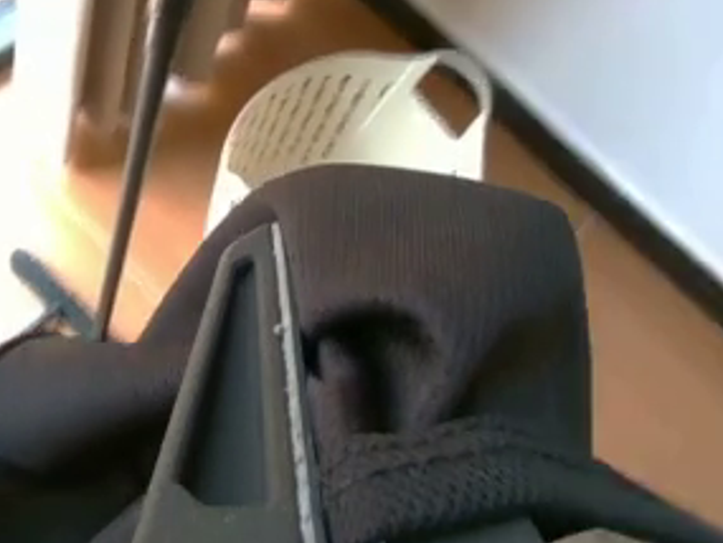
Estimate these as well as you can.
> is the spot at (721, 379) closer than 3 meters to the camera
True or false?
True
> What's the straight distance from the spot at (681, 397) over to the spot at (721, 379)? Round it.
0.1 meters
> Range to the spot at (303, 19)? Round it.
1.8 meters
